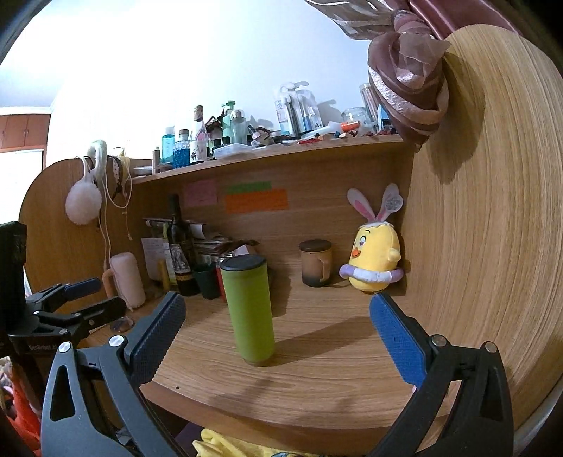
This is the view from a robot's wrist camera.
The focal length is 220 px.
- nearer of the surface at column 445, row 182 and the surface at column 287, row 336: surface at column 445, row 182
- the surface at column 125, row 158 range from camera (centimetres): 51.8
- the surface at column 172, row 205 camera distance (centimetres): 55.2
